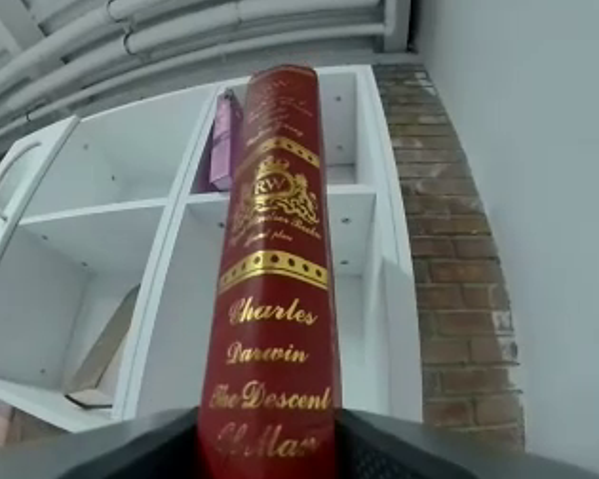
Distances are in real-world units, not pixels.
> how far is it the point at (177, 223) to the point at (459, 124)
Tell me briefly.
86 centimetres
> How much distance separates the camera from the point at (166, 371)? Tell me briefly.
30 centimetres from the camera.
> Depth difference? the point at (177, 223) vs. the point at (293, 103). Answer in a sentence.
The point at (177, 223) is 22 centimetres farther back.
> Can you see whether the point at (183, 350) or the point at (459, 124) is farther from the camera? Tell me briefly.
the point at (459, 124)
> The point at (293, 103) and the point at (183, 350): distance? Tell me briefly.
34 centimetres or so.
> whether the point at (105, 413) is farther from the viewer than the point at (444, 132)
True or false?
False.
